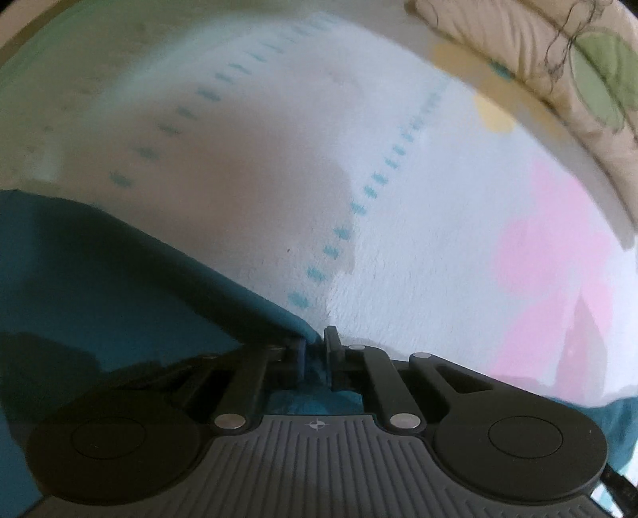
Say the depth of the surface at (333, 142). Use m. 0.20
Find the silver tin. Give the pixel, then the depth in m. No silver tin in this image.
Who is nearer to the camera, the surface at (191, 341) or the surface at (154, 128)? surface at (191, 341)
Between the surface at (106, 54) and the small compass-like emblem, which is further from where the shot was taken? surface at (106, 54)
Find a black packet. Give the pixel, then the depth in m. Not found.
